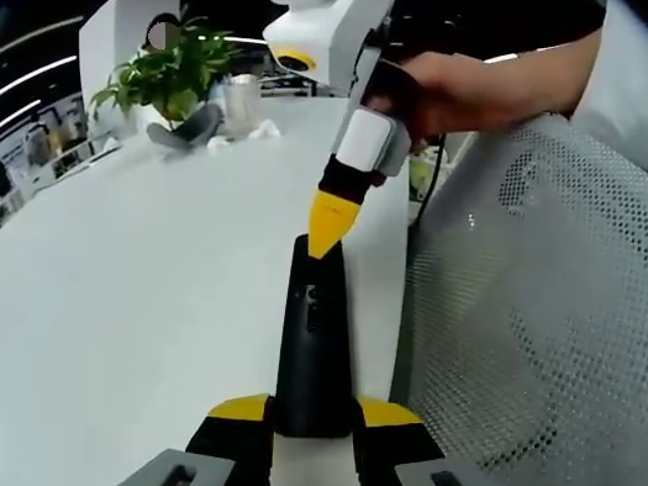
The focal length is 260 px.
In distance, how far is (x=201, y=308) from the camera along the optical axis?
16.5 cm

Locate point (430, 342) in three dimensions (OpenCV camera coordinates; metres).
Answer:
(0.072, 0.065, 0.155)

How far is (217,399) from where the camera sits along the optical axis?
0.377 ft

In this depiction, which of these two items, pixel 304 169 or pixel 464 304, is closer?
pixel 464 304

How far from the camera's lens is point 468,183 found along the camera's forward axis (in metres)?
0.179

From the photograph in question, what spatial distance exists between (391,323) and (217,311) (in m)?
0.118

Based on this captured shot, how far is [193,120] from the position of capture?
511mm

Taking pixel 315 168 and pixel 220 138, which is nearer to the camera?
pixel 315 168

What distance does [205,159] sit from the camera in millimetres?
424

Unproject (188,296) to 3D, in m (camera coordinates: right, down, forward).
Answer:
(-0.102, 0.038, 0.174)

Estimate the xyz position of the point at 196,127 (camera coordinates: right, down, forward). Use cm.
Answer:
(-29.1, -27.6, 51.4)

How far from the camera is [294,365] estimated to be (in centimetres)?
12.2

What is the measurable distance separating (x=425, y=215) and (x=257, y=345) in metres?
0.186

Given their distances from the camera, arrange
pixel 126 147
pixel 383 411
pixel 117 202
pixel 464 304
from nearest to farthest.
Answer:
1. pixel 383 411
2. pixel 464 304
3. pixel 117 202
4. pixel 126 147

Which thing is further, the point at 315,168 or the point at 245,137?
the point at 245,137

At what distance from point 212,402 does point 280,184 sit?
26.5 cm

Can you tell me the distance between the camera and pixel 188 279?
0.616 ft

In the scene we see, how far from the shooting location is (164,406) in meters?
0.106

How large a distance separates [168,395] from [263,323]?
0.254 feet

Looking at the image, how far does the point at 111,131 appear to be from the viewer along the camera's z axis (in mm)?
836

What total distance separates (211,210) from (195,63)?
1.431 ft

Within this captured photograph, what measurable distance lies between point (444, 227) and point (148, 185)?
423 mm

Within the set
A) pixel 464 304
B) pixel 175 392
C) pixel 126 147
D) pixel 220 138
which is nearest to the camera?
pixel 175 392
